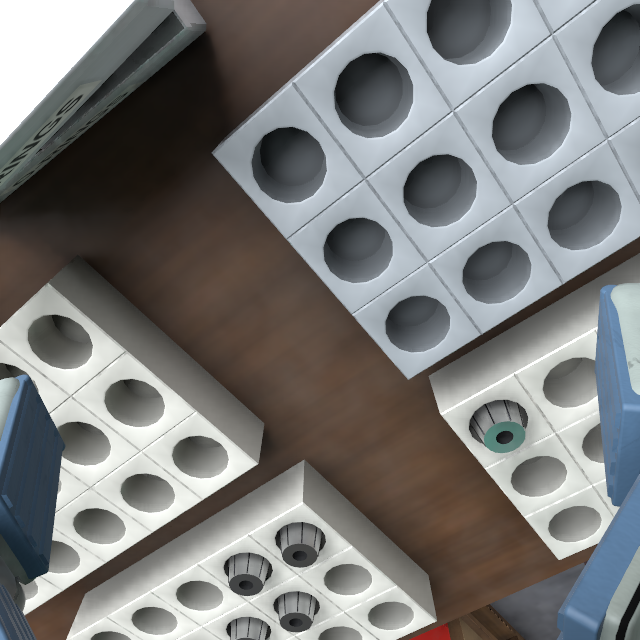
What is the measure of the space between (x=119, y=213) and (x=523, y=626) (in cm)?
198.4

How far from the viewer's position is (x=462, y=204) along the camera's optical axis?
0.270 m

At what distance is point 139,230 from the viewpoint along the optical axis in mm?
307

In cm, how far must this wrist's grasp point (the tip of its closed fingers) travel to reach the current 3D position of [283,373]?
22.9

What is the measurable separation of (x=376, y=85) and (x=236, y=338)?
16.8 centimetres

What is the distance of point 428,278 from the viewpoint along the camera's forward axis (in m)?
0.277

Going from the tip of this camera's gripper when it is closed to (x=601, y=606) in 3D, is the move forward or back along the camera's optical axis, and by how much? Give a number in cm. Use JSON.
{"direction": "back", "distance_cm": 6.9}

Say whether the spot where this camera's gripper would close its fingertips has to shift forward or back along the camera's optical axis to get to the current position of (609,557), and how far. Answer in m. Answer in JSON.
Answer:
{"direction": "back", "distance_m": 0.065}

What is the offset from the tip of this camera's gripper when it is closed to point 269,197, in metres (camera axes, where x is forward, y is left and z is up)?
(0.131, 0.022, 0.070)

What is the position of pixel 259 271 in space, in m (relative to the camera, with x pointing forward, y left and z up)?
(0.319, 0.035, 0.028)

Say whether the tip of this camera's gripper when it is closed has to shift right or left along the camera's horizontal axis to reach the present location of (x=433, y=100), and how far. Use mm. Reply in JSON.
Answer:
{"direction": "right", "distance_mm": 52}

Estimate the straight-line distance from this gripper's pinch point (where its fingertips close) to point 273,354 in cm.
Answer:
22.2

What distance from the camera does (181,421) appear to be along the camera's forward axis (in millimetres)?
322

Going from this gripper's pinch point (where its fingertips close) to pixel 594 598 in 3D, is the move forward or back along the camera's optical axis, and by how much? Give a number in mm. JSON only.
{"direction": "back", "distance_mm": 68}

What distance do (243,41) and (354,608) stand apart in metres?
0.382

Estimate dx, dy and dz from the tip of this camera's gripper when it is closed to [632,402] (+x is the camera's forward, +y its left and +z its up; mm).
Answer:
(-43, -50, -1)

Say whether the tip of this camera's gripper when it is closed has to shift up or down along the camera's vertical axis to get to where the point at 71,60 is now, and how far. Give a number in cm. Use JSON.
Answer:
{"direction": "up", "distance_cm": 9.1}

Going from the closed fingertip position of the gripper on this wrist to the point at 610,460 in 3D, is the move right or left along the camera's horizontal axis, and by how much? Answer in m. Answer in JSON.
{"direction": "right", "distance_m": 0.050}

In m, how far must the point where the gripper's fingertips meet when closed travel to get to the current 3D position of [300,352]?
0.219

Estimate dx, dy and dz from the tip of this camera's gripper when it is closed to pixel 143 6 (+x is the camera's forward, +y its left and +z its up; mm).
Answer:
(40, 52, 108)
